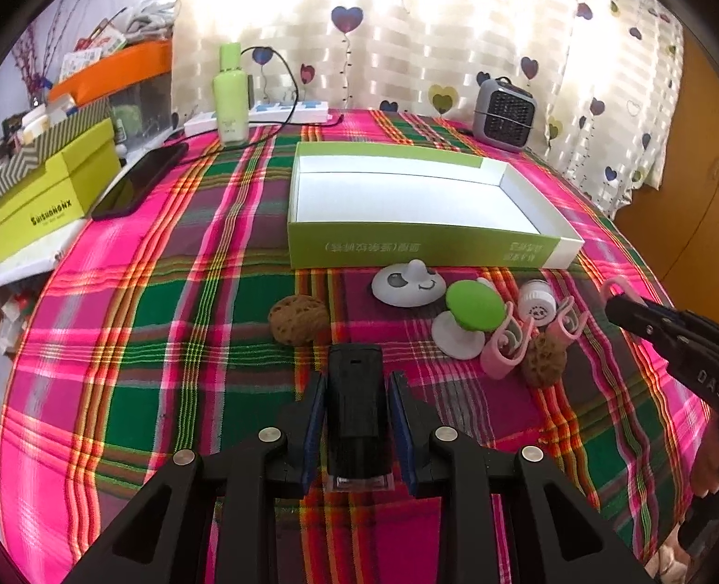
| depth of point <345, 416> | 0.10 meters |
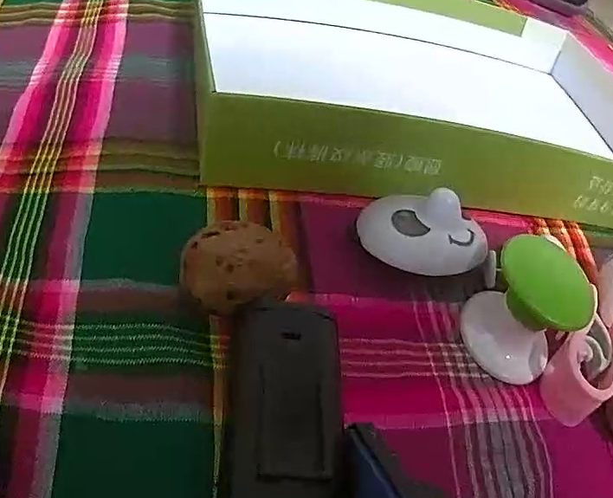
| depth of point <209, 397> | 0.12 meters |
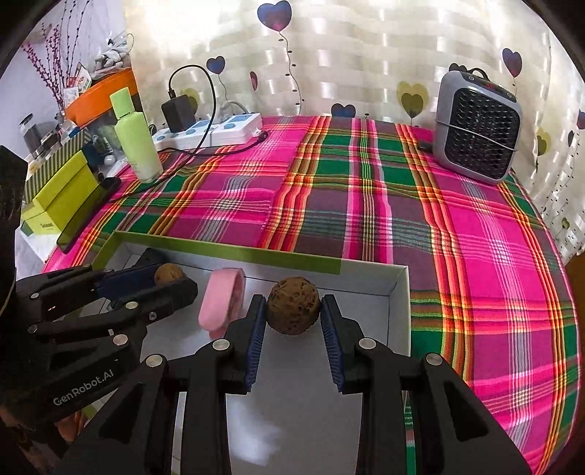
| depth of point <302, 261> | 0.13 meters |
